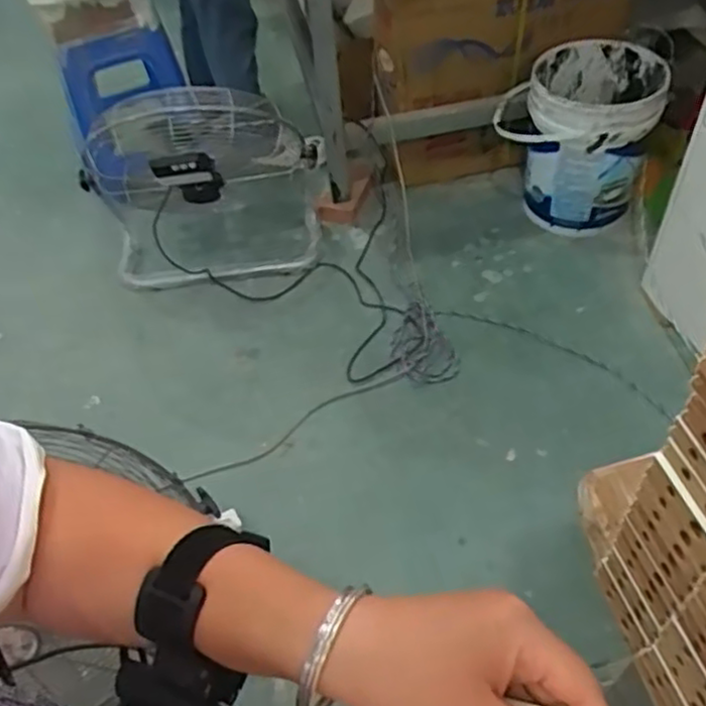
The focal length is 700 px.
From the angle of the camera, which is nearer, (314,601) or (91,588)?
(314,601)

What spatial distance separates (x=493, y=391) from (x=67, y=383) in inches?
40.13

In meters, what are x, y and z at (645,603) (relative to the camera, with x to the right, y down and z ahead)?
(0.151, 0.129, 0.362)

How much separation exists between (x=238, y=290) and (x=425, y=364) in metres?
0.546

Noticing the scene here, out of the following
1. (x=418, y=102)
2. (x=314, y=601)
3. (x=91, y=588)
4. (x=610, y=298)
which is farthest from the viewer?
(x=418, y=102)

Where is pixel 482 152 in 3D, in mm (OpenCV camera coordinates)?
(347, -536, 1883)

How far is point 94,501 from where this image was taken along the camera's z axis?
36.0cm

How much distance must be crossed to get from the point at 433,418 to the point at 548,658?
1233mm

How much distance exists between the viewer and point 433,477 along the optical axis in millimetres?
1413

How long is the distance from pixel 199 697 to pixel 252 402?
1295 mm

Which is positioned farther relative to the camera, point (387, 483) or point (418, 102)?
point (418, 102)

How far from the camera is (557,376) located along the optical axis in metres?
1.527

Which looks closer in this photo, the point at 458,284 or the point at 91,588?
the point at 91,588

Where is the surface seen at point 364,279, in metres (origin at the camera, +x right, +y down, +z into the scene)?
(0.029, -0.182, 1.746)

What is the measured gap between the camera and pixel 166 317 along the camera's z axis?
1.773 m

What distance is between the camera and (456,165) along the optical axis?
1.923 m

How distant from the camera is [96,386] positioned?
167.5cm

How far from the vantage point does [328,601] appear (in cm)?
29.9

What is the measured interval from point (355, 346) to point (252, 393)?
26.4 centimetres

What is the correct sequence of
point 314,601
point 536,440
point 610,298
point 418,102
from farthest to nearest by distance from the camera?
point 418,102 → point 610,298 → point 536,440 → point 314,601

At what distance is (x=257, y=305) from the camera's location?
1.782 m

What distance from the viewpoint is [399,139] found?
71.66 inches

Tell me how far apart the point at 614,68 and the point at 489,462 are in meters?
0.998
